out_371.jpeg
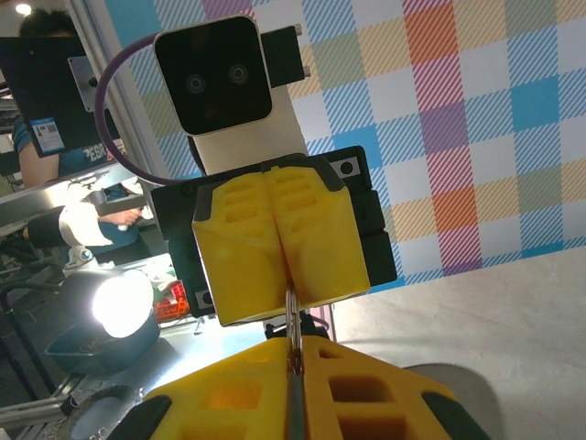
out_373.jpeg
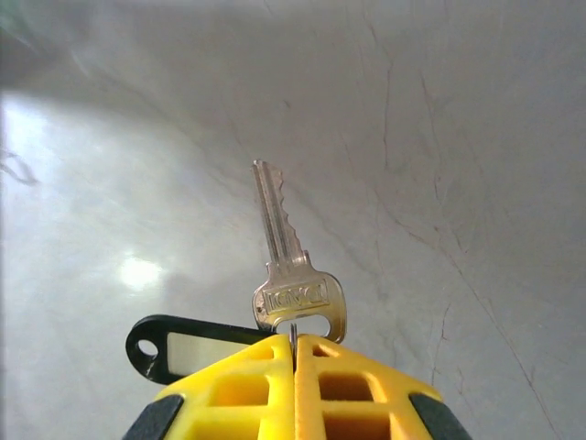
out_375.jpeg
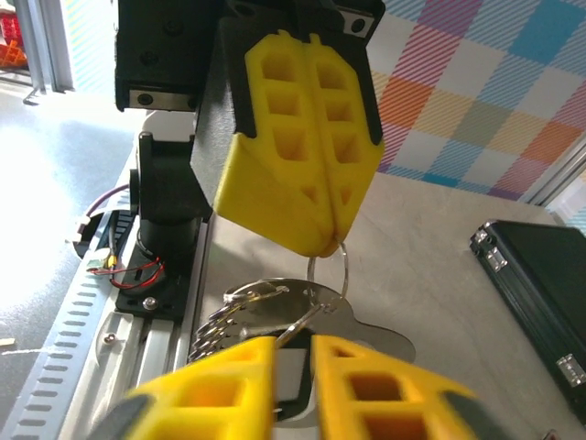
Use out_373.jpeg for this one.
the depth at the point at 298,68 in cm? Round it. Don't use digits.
twenty centimetres
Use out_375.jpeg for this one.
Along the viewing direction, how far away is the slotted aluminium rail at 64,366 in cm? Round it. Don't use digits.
thirty-two centimetres
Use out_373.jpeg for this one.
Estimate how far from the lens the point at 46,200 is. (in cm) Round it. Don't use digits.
twenty centimetres
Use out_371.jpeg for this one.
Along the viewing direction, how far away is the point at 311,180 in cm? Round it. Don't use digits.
twelve centimetres
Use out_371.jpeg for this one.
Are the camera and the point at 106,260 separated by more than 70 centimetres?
yes
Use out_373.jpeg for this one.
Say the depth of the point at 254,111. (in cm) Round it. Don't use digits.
twenty centimetres
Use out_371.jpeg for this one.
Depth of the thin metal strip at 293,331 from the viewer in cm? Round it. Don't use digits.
nine centimetres
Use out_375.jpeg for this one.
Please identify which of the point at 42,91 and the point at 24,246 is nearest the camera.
the point at 24,246
